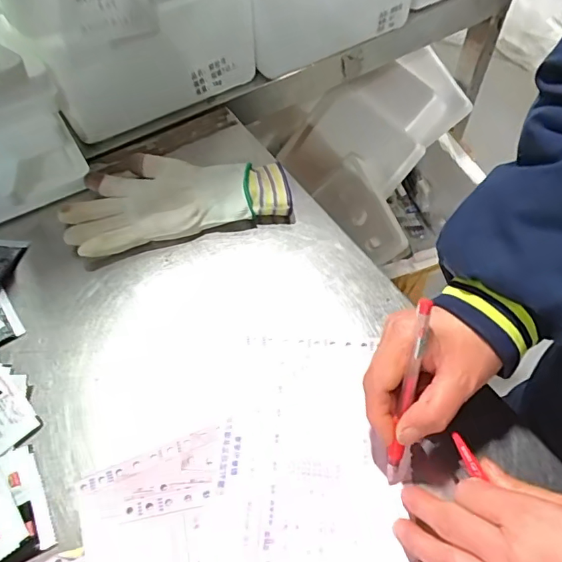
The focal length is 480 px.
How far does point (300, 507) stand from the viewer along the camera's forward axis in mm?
323

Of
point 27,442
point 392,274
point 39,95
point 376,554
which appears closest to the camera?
point 376,554

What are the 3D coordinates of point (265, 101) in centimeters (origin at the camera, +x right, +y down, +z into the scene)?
(-1.9, -22.7, 60.7)

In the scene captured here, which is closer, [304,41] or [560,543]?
[560,543]

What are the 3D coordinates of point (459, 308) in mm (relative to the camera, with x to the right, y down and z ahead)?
(118, 18, 317)

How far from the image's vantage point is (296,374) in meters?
0.381

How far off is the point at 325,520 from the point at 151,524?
0.376ft

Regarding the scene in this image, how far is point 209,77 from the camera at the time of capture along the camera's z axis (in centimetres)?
54.0

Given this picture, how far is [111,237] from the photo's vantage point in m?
0.432

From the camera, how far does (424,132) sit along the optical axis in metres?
0.834

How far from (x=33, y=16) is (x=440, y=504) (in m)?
0.489

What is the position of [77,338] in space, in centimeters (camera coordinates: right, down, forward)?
(-17.2, 4.8, 40.6)

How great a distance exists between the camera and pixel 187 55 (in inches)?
19.73

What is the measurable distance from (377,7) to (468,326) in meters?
0.452

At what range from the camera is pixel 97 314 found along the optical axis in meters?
0.418

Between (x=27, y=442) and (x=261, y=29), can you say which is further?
(x=261, y=29)

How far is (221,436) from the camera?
1.155 ft

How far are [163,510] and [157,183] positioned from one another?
0.287 m

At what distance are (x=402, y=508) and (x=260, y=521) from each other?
0.319 ft

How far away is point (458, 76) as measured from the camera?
2.747 feet

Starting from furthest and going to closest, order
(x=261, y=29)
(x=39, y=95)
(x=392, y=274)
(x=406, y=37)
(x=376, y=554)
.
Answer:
(x=392, y=274) → (x=406, y=37) → (x=261, y=29) → (x=39, y=95) → (x=376, y=554)

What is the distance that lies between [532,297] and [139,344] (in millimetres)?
298

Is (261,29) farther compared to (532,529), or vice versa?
(261,29)
